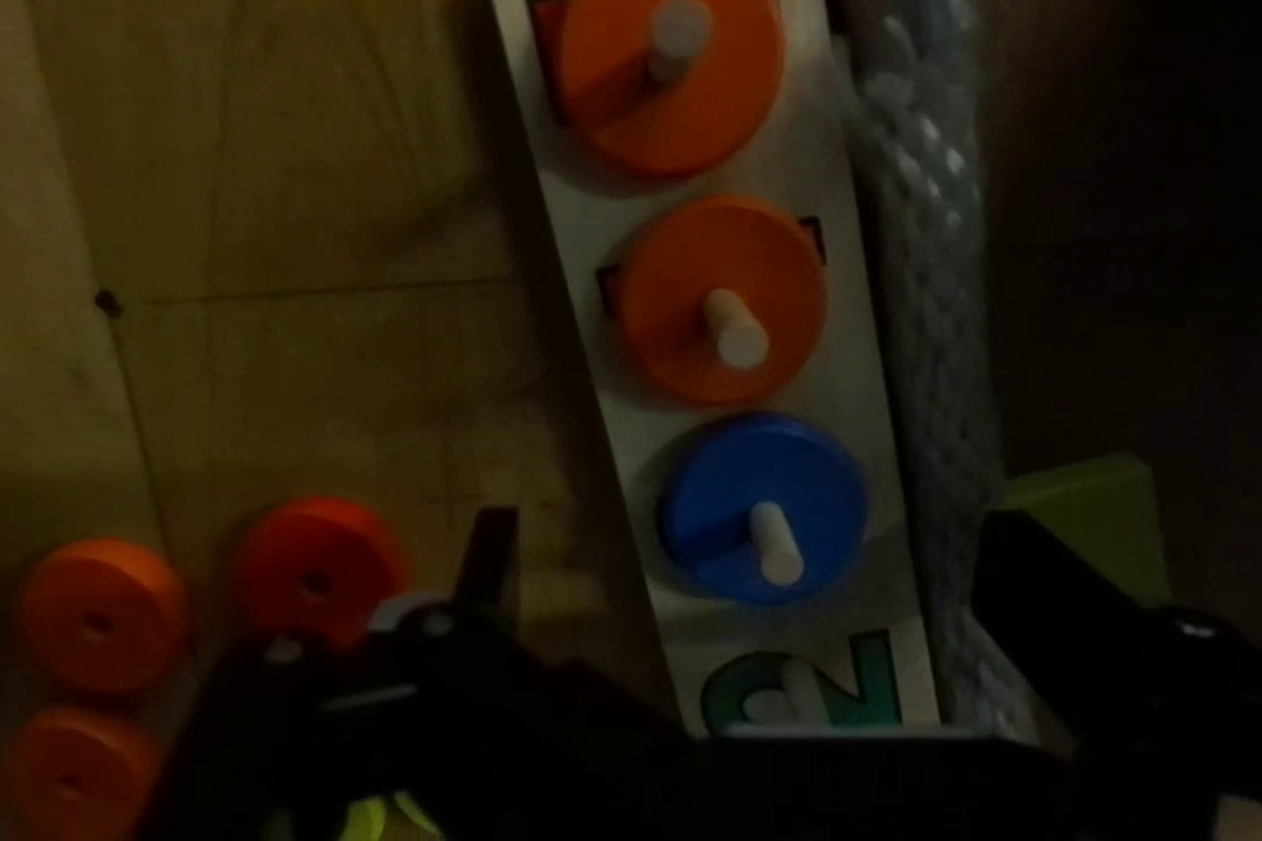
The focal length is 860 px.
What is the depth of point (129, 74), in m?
0.165
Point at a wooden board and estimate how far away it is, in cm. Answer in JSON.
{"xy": [582, 227], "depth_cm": 15.4}
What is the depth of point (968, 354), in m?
0.152
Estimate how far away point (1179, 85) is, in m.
0.152
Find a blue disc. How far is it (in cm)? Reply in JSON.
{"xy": [715, 495], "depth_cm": 15.8}
